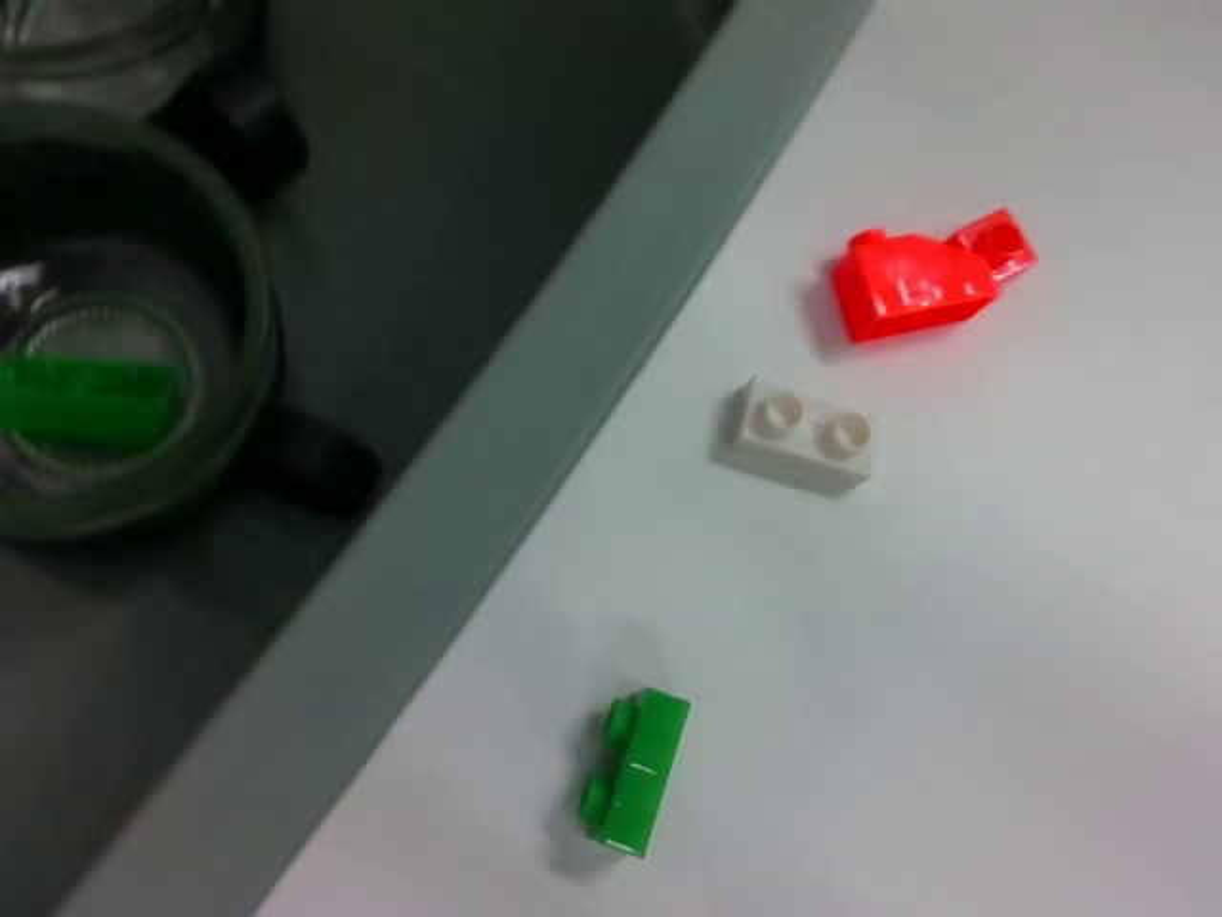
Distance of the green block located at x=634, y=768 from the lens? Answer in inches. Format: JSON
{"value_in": 9.1}
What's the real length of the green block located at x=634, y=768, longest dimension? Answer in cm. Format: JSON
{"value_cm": 3.1}
